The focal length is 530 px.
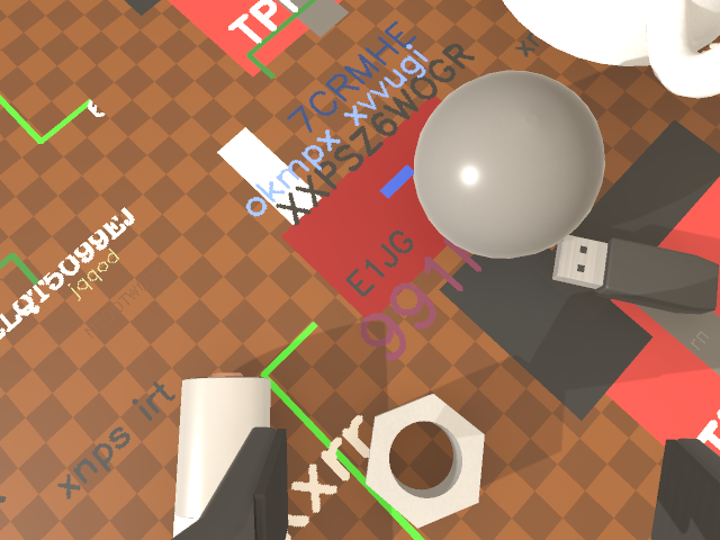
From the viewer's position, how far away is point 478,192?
0.372 ft

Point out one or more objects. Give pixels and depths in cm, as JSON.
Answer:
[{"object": "USB stick", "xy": [639, 273], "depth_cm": 13.8}, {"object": "nut", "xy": [460, 473], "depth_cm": 12.2}, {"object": "ball", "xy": [509, 164], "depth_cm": 11.0}, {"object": "battery", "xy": [214, 435], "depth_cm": 11.8}]

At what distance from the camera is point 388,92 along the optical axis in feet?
0.533

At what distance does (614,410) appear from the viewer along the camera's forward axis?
0.138 metres

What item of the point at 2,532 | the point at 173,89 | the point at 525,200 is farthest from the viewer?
the point at 173,89

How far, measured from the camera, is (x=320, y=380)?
0.462 feet

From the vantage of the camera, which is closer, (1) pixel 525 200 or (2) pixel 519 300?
(1) pixel 525 200

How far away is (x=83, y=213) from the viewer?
15.4cm

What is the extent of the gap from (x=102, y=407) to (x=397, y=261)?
8.7cm

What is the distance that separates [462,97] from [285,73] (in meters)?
0.069

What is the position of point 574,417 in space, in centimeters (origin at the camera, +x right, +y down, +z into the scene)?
(5.5, 3.8, 13.7)

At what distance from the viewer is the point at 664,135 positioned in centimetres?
15.7

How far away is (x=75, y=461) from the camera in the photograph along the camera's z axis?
13.7 cm

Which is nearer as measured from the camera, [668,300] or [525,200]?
[525,200]

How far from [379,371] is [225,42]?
113 mm

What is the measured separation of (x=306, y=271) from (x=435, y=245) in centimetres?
3.7

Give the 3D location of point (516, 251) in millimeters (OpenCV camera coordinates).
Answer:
(36, -4, 123)

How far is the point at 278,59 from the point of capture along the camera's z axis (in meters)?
0.166
